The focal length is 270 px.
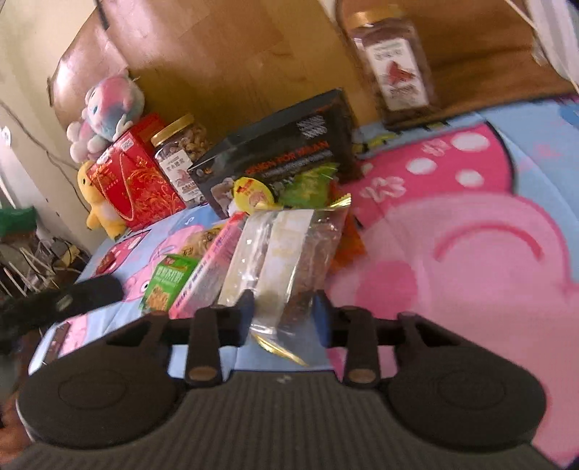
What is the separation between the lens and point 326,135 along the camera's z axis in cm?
24.5

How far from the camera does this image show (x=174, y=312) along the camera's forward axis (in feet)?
0.68

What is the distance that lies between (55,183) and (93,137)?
1.312ft

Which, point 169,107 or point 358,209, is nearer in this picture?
point 358,209

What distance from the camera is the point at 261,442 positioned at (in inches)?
1.49

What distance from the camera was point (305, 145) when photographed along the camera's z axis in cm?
25.9

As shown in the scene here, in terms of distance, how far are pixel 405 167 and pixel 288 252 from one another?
172 mm

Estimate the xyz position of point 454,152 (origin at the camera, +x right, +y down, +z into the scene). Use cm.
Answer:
(16.6, -7.5, 21.3)

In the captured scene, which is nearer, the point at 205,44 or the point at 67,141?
the point at 205,44

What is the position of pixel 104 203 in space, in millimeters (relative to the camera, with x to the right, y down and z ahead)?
(-444, -67, 562)

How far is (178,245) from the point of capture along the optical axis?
370 millimetres

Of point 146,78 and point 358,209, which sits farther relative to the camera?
point 146,78

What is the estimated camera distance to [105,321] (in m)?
0.31

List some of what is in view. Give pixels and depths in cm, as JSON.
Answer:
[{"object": "black carton", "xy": [282, 152], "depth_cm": 27.0}, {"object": "pig-print sheet", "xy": [470, 253], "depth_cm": 13.5}]

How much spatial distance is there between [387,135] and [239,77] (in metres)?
0.30

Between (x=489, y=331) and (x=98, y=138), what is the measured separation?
0.66 metres

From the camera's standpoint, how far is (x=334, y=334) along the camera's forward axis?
0.279ft

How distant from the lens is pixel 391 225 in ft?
0.62
